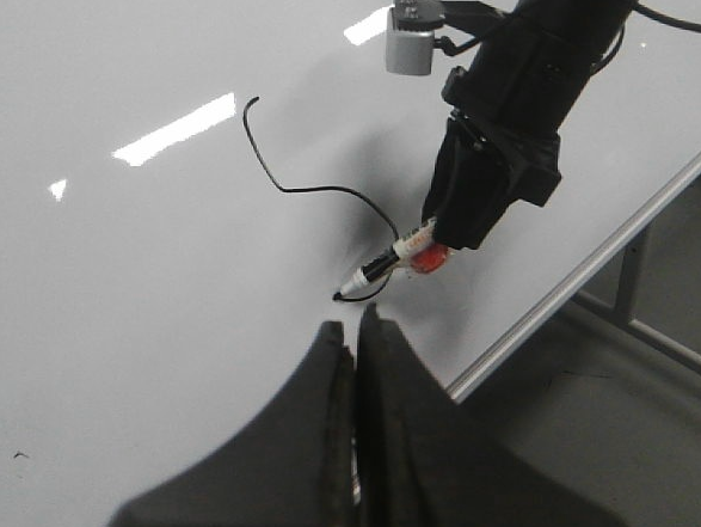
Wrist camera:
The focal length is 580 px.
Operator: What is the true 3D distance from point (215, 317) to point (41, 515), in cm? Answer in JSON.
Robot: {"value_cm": 14.1}
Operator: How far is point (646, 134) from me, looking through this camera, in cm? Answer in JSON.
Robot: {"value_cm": 54.7}
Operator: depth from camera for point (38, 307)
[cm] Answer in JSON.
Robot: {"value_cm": 33.5}
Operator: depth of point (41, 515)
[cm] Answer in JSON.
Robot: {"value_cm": 33.9}
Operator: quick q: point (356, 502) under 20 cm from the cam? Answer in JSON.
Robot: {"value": true}
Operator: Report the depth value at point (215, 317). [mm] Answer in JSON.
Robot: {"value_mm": 379}
